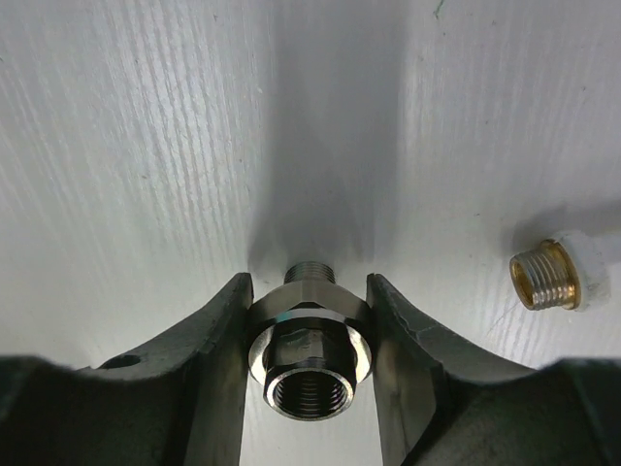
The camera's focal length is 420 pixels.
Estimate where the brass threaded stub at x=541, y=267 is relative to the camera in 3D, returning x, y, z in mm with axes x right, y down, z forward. (74, 11, 136)
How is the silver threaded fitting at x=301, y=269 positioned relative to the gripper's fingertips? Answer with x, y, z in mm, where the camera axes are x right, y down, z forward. (-3, -4, 3)
